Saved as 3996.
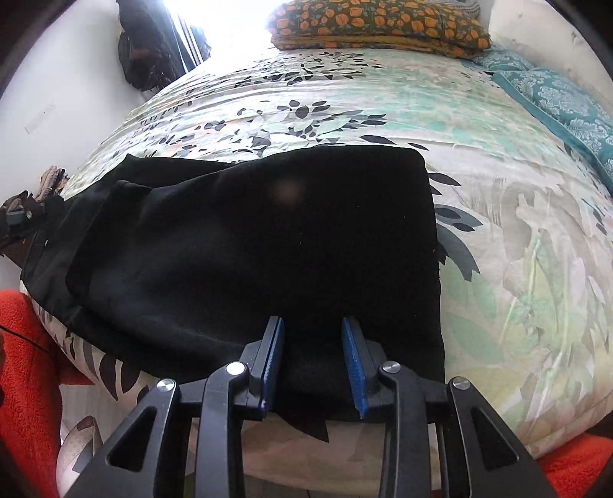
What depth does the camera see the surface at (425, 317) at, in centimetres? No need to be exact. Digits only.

11

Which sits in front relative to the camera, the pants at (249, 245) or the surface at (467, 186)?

pants at (249, 245)

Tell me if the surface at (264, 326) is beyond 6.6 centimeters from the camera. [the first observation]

yes

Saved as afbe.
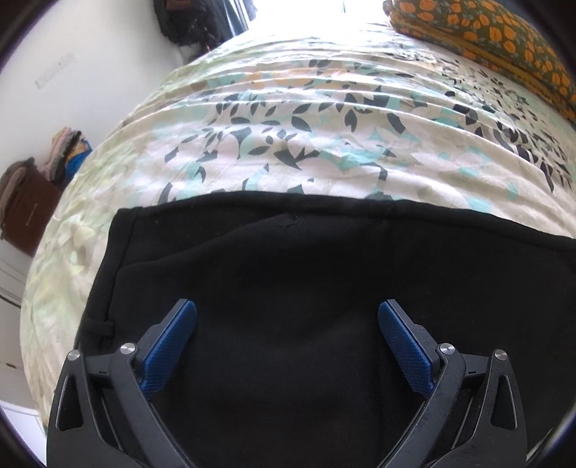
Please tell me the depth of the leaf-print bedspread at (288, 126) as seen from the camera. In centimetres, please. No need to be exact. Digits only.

20

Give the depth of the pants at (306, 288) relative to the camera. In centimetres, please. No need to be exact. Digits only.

11

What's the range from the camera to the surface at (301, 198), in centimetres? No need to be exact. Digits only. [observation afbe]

15

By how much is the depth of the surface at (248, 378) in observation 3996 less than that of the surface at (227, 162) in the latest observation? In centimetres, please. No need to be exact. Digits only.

12

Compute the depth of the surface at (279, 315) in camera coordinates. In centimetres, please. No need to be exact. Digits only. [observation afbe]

11

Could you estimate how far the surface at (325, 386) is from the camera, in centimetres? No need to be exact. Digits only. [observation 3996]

10

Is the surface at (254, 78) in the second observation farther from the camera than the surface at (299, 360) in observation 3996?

yes

